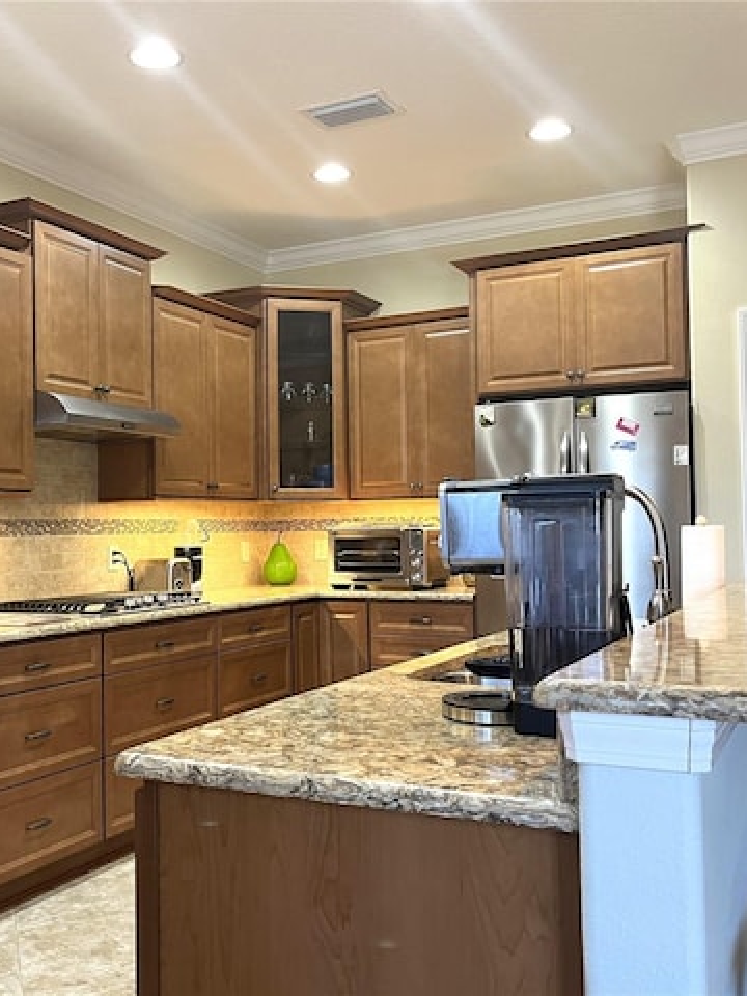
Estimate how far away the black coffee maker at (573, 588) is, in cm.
157.5
